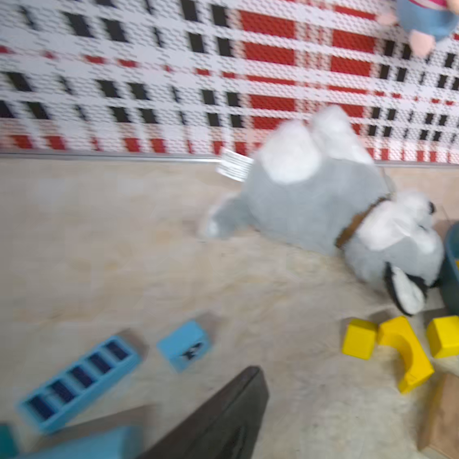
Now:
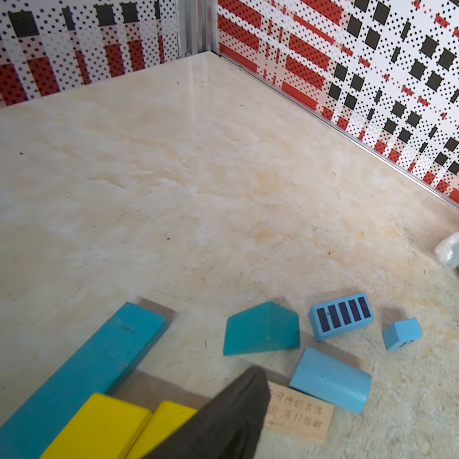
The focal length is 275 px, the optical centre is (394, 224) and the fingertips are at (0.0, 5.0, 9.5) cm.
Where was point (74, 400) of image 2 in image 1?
out of view
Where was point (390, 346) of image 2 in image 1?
[180, 366]
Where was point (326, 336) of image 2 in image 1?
[58, 421]
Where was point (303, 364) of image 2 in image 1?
out of view
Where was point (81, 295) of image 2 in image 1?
out of view
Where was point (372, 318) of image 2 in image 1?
[140, 353]
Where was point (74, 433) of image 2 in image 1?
out of view
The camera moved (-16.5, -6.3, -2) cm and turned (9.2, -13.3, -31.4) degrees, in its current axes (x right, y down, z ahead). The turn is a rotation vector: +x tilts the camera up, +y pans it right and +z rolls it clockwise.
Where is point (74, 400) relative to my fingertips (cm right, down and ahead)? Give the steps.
Match in image 1: out of view, so can't triangulate
Depth ≈ 16.0 cm
Right of the camera ≈ -18.8 cm
Down from the camera ≈ 9.6 cm
From the fingertips = (right, down, depth) - fingertips = (-18.8, 9.6, 16.0) - (0.0, 5.0, 9.5) = (-18.8, 4.6, 6.5) cm
Would closing now pinch that exact spot? no
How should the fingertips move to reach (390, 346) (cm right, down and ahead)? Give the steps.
Match in image 1: (180, 366)
Lens distortion: small
Corrected for the turn = (180, 366) rotated by (-9.2, 13.3, 31.4) degrees = (211, 288)
Parallax in x = 211 - 390 = -179 px
Pixels from centre = 211 - 394 = -183 px
Depth = (focal length * move right - pixels from centre * move ahead) / parallax = (275 * (-16.5) - (-183) * (-2)) / (-179) = (-4537.5 - 366) / (-179) = -4903.5 / (-179) = 27.4 cm
Right of the camera ≈ -0.5 cm
Down from the camera ≈ 11.4 cm
From the fingertips = (right, down, depth) - fingertips = (-0.5, 11.4, 27.4) - (0.0, 5.0, 9.5) = (-0.5, 6.4, 17.9) cm
Would closing now pinch that exact spot? no
